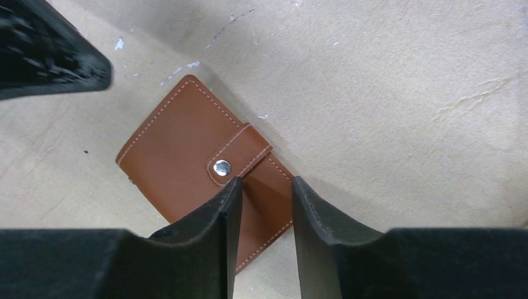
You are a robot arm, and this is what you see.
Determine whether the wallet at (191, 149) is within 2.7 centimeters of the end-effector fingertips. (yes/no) No
